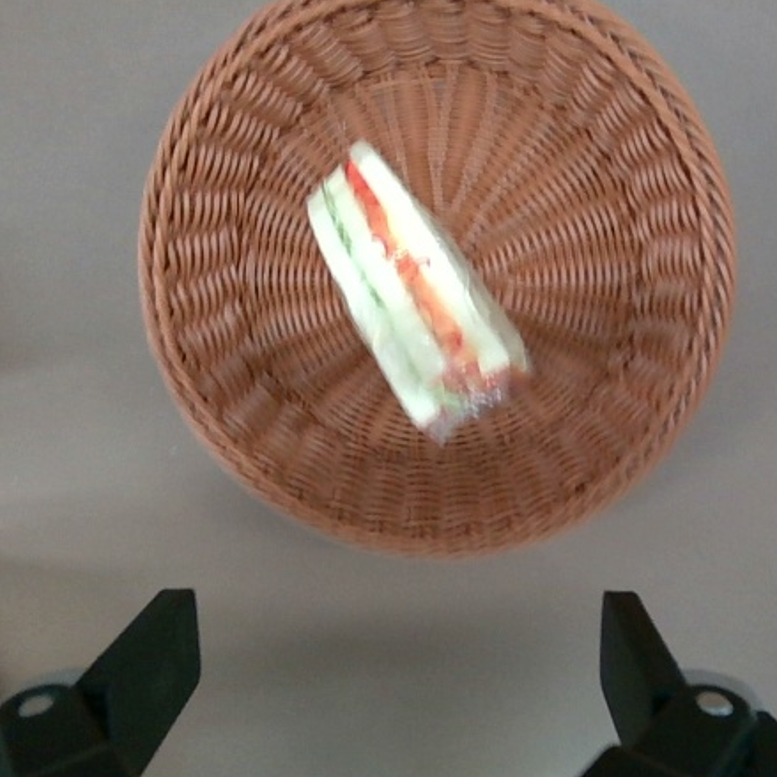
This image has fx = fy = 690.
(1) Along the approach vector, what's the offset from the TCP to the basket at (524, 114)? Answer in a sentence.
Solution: Along the tool axis, the basket at (524, 114) sits beyond the tool tip by 22.2 cm.
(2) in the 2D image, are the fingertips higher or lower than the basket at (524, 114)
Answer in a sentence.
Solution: In the 2D image, the fingertips appear lower than the basket at (524, 114).
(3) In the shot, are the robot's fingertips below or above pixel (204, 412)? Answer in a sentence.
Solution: In the shot, the robot's fingertips are below pixel (204, 412).
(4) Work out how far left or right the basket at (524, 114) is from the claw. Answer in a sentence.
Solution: Lining my fingers up with the basket at (524, 114) takes a sideways move of 4.9 cm to the right.
